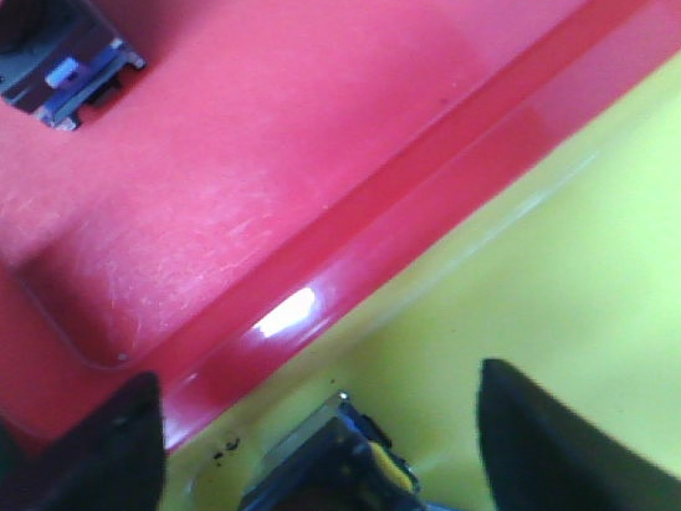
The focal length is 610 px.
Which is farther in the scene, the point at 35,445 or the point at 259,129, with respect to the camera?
the point at 259,129

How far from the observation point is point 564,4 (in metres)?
0.172

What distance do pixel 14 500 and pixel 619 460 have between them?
2.95 inches

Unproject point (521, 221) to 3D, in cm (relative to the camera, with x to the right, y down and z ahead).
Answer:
(5.1, -0.9, 17.5)

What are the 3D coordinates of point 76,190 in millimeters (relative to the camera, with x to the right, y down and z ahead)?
(-76, -19, 173)

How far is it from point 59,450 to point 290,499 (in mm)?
65

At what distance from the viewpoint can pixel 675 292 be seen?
0.176 metres

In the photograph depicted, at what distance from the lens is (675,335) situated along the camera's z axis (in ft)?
0.577

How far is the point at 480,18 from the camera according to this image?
0.564 feet

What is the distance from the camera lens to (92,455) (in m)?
0.082

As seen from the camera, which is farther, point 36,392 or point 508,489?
point 36,392

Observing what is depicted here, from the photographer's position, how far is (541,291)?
0.175m

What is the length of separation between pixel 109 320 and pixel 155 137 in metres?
0.054

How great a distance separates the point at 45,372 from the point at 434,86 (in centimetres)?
13.1

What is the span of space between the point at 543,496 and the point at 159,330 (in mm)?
121

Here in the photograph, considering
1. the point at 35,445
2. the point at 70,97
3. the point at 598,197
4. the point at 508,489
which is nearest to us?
the point at 508,489

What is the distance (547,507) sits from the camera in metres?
0.081

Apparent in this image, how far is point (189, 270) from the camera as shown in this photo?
0.569 feet

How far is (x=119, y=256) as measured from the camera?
17.4cm

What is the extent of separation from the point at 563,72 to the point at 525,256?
0.053 m

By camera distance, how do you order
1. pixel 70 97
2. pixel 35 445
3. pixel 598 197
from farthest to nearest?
pixel 598 197, pixel 70 97, pixel 35 445

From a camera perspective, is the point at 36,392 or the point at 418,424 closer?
the point at 36,392

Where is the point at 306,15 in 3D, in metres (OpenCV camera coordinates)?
(-0.010, -0.068, 0.173)
